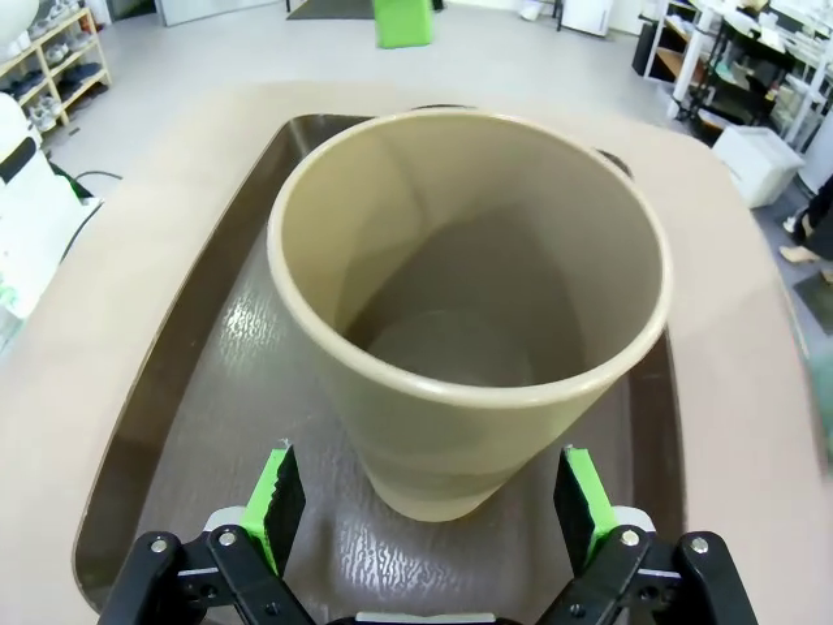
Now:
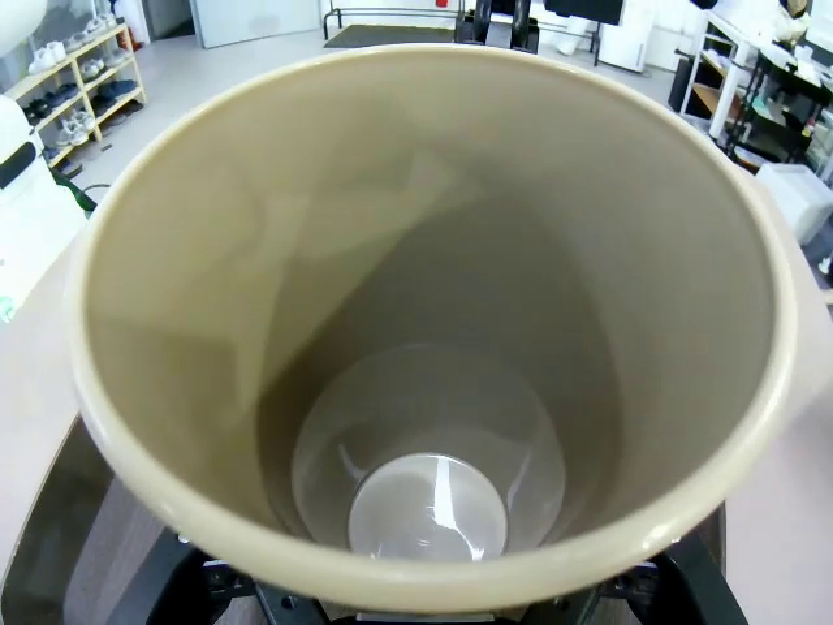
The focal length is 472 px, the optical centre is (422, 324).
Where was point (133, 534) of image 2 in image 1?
[193, 481]
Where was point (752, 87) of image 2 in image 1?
[716, 52]
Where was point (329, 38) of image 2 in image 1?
[292, 10]
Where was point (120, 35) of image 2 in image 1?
[82, 19]
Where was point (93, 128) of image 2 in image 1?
[59, 113]
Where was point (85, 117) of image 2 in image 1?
[51, 103]
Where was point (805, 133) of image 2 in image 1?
[768, 97]
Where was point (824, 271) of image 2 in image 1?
[789, 230]
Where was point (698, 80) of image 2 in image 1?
[661, 44]
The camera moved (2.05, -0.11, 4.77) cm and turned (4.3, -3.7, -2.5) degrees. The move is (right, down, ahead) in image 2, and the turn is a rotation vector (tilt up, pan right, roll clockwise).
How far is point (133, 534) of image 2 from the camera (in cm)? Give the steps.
In image 1: (193, 481)
Lens distortion: too large to triangulate
Depth: about 16.7 cm
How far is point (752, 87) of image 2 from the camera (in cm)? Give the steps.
In image 1: (716, 52)
Lens distortion: too large to triangulate
Depth: about 163.5 cm
